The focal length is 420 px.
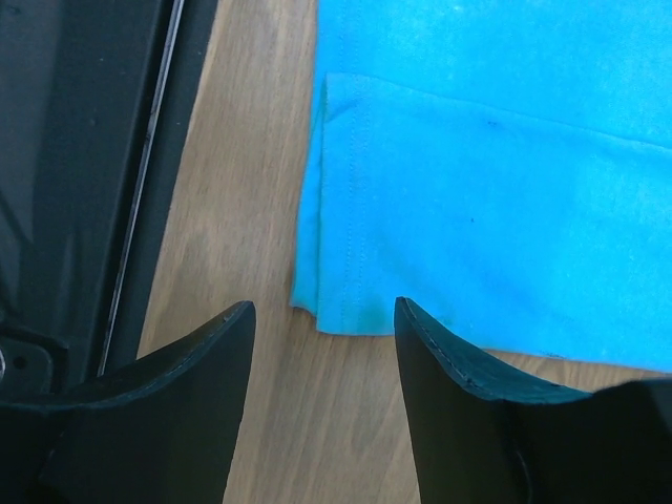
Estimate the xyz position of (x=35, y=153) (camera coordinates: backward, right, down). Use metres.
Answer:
(-0.181, -0.134, -0.045)

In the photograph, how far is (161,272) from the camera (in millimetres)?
187

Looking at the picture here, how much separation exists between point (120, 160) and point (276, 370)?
4.60 inches

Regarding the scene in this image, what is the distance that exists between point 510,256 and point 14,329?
0.764ft

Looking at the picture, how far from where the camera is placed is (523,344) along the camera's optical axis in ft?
0.609

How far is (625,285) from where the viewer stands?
0.596 feet

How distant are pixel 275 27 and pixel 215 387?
14.6 centimetres

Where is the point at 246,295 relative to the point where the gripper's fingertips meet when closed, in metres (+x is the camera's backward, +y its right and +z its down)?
(-0.038, -0.036, -0.001)

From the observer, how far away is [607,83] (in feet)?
0.559

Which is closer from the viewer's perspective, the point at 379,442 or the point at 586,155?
the point at 586,155

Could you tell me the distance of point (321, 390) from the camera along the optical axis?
0.631 ft

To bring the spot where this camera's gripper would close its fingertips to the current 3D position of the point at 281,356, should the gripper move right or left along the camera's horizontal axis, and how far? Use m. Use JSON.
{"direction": "left", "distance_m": 0.021}

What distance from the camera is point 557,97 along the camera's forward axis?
0.566 feet

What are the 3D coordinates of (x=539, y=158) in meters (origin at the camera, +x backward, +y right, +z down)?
(-0.176, 0.086, -0.041)

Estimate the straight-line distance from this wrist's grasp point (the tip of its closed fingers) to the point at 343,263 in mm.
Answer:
35

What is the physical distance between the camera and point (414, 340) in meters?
0.112

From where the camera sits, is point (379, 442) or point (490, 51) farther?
point (379, 442)

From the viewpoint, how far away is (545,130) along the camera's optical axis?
0.572ft

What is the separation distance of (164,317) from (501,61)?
185 millimetres

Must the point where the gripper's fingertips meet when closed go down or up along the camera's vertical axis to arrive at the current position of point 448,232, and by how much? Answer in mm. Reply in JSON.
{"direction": "up", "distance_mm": 29}

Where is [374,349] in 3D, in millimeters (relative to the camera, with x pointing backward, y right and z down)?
(-189, 16, 43)

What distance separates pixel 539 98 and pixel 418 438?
146 mm

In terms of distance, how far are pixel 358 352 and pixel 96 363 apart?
124 millimetres

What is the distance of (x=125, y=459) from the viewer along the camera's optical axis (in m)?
0.061
